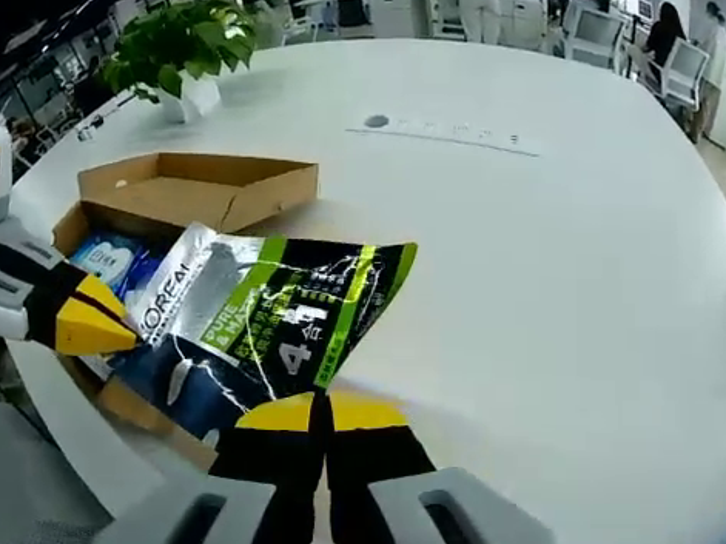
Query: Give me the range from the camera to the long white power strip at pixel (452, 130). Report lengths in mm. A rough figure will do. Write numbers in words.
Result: four hundred thirty-three millimetres
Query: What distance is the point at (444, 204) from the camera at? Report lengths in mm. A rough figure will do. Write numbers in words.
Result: three hundred forty-two millimetres
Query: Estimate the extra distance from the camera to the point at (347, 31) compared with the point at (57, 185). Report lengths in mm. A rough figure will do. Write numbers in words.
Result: two thousand nine hundred ninety-five millimetres
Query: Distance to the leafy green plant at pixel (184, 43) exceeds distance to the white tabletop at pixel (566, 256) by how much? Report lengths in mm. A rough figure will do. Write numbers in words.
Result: one hundred seventy millimetres
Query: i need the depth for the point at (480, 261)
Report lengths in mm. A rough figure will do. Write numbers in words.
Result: two hundred ninety-two millimetres
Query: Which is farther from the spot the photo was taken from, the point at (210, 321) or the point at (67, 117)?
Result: the point at (67, 117)
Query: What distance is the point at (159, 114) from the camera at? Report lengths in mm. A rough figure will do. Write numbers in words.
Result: seven hundred seven millimetres
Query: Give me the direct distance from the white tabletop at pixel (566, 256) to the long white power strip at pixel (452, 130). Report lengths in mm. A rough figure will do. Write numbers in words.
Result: two hundred fifty-five millimetres
